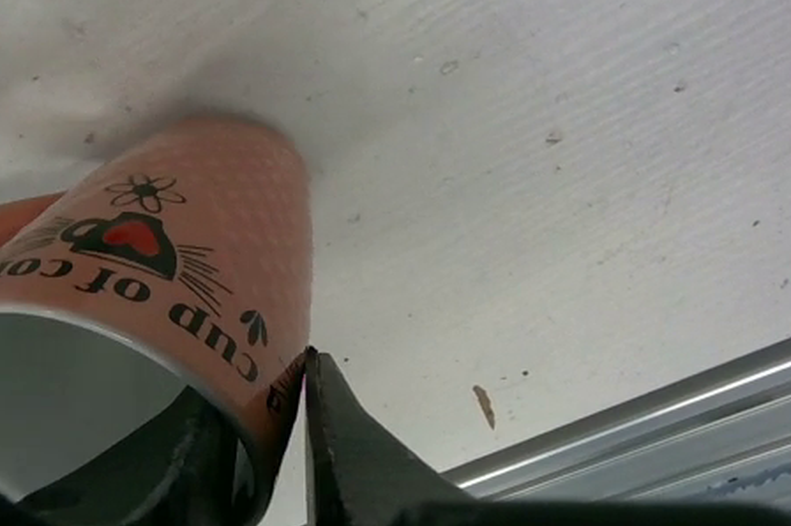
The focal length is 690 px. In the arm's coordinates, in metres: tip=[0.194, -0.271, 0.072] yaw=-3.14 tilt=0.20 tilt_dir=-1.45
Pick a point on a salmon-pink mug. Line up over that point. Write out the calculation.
Salmon-pink mug: pixel (140, 286)
Spot straight below the gripper: (281, 230)
Error right in the image ≈ -0.019 m
Error up in the image ≈ 0.043 m (measured in the arm's xy plane; from this camera angle, the point appears below the landing spot)
Image right, in the arm's axes = (cos(yaw), sin(yaw)) = (cos(-3.14), sin(-3.14)) = (-1.000, -0.002)
Image up, in the arm's axes = (-sin(yaw), cos(yaw)) = (0.002, -1.000)
Move = error right · image right + error up · image up = -0.019 · (-1.000, -0.002) + 0.043 · (0.002, -1.000) = (0.019, -0.043) m
New position = tip + move = (0.194, -0.271) + (0.019, -0.043) = (0.213, -0.314) m
Distance to move = √(0.019² + (-0.043)²) = 0.047 m
Lined up before moving (within 0.02 m)? 0.047 ≥ 0.02, so no
